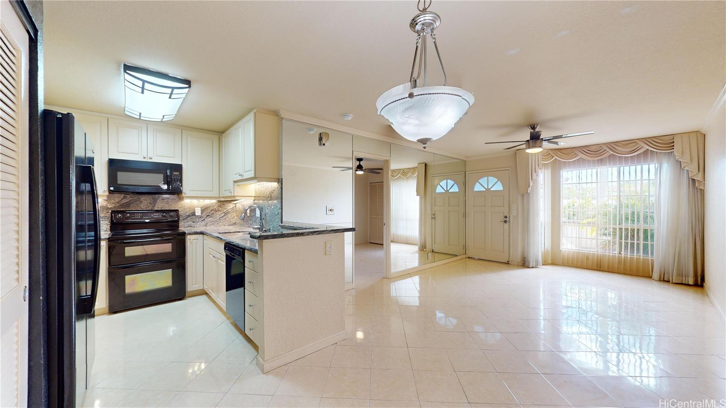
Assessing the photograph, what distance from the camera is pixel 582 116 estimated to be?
3.38 m

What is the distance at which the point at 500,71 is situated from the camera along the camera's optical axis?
2.26 m

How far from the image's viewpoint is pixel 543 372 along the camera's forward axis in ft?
6.71

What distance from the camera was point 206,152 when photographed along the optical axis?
3.95 metres

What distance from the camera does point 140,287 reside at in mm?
3162

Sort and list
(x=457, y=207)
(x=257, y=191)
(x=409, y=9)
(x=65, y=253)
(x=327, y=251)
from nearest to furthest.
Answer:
1. (x=65, y=253)
2. (x=409, y=9)
3. (x=327, y=251)
4. (x=257, y=191)
5. (x=457, y=207)

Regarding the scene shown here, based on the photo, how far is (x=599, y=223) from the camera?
16.7ft

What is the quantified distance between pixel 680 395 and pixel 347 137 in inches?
153

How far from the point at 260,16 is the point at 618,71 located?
2798 mm

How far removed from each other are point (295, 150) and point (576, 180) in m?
5.46

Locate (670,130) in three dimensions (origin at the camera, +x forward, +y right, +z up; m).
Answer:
(4.02, 4.60, 1.09)

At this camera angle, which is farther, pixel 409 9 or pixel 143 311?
pixel 143 311

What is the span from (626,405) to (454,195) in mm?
4682

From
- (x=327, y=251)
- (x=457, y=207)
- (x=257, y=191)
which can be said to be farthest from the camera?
(x=457, y=207)

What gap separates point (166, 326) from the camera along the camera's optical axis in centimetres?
274

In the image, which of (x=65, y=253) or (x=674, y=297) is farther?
(x=674, y=297)

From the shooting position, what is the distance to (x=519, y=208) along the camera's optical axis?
18.5ft

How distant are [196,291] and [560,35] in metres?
4.62

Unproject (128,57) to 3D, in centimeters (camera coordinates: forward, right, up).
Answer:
(201, -175, 109)

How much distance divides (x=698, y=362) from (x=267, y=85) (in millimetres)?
4319

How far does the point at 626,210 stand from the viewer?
15.8 feet

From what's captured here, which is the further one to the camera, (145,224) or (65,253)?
(145,224)

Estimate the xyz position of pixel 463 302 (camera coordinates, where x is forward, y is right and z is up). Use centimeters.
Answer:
(348, 130, -128)
